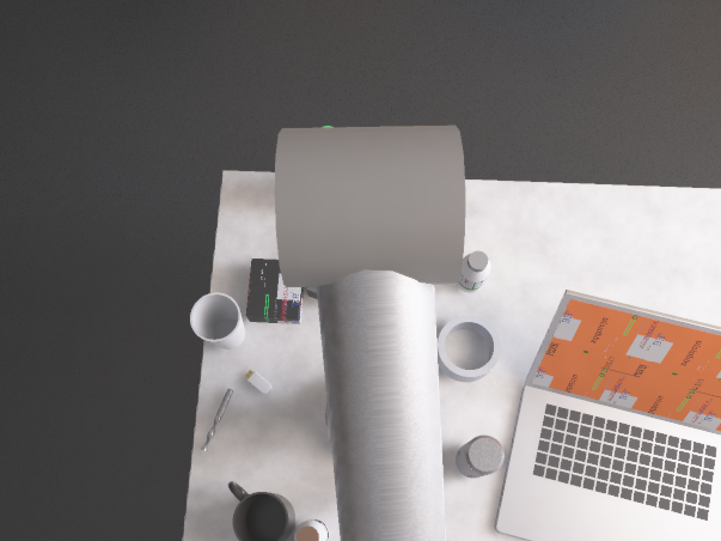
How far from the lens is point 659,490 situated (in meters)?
1.074

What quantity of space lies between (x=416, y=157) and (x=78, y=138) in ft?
5.938

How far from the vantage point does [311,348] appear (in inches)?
45.81

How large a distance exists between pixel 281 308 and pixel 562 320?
42.9cm

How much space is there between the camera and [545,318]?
117.3cm

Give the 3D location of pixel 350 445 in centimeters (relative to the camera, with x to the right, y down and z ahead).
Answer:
(-0.7, 12.5, 51.1)

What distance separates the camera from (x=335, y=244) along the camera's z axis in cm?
45.8

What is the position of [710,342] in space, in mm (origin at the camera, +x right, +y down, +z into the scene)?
(476, 99, 981)

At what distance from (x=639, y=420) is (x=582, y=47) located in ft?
4.400

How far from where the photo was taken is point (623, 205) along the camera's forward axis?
48.55 inches

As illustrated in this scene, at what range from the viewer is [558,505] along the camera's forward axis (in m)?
1.070

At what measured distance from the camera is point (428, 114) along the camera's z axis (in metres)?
2.047

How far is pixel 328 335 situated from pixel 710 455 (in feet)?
2.756

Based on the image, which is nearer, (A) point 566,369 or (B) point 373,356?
(B) point 373,356

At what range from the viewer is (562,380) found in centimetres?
109.8
